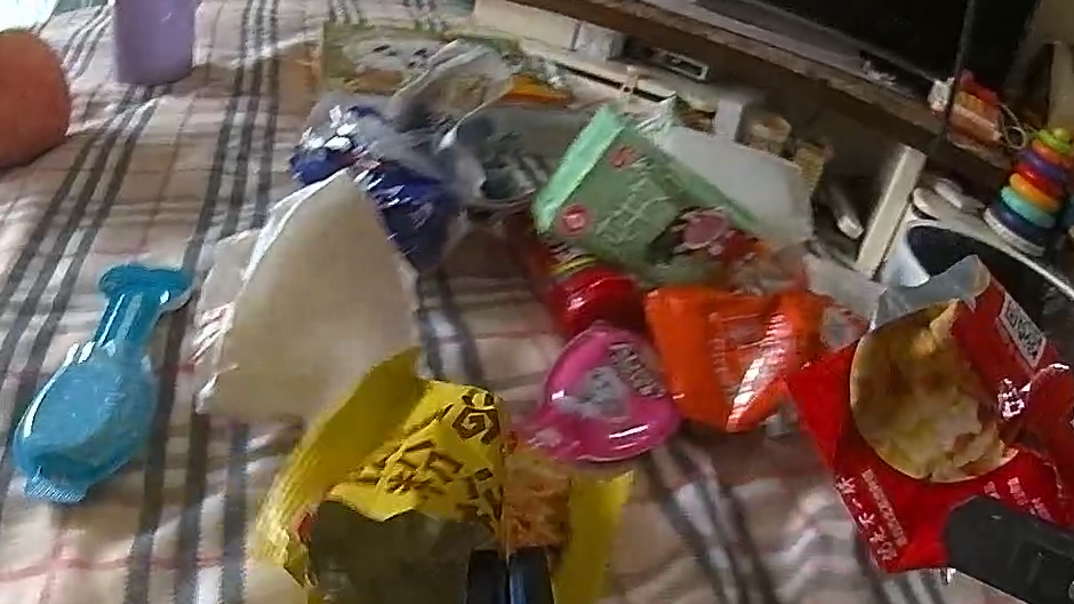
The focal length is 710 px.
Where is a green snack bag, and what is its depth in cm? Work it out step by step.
Pixel: (623, 203)
Edges: (617, 266), (688, 170)
Apparent size = √((688 − 617)² + (266 − 170)²) = 119 px
Actual size ≈ 4.5 cm
Depth = focal length × actual size ÷ apparent size = 710 × 4.5 ÷ 119 = 26.8 cm
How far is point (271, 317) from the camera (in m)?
0.169
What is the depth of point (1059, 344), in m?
0.390
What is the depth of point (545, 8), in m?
1.244
